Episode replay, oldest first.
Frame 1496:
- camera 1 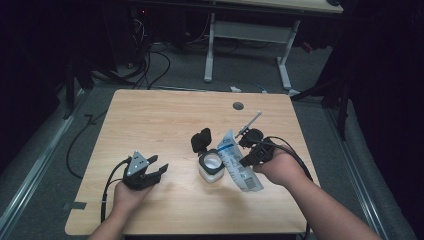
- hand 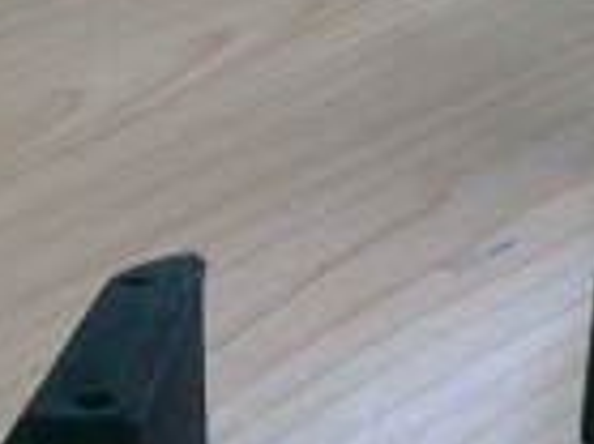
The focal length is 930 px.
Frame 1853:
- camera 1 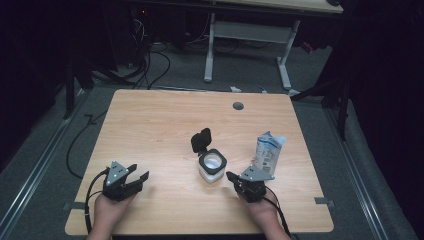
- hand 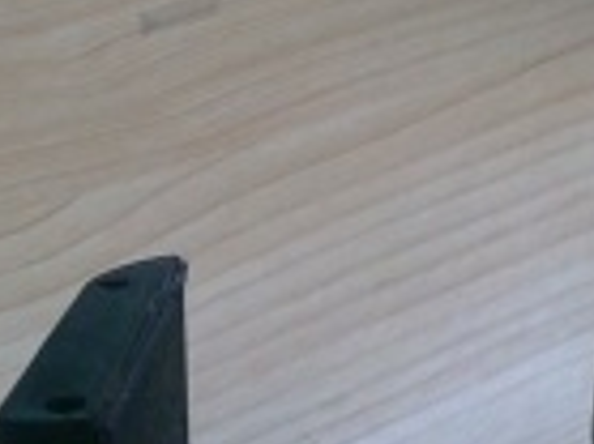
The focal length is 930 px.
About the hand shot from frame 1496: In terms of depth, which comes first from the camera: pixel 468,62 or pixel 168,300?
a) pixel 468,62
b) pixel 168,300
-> b)
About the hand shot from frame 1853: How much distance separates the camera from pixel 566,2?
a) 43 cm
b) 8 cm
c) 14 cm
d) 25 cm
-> d)
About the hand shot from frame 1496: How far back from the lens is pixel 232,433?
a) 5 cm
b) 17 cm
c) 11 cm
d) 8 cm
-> b)
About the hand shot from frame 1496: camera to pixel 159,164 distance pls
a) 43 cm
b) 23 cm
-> b)
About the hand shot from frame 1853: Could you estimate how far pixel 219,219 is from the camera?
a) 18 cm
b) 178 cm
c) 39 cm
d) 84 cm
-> a)
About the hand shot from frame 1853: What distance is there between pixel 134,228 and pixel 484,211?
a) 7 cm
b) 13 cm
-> a)
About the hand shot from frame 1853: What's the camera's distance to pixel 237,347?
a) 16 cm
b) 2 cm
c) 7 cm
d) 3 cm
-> a)
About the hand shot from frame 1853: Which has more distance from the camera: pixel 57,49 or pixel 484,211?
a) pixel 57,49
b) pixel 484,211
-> a)
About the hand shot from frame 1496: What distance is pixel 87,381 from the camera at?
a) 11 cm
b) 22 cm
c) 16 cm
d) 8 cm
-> d)
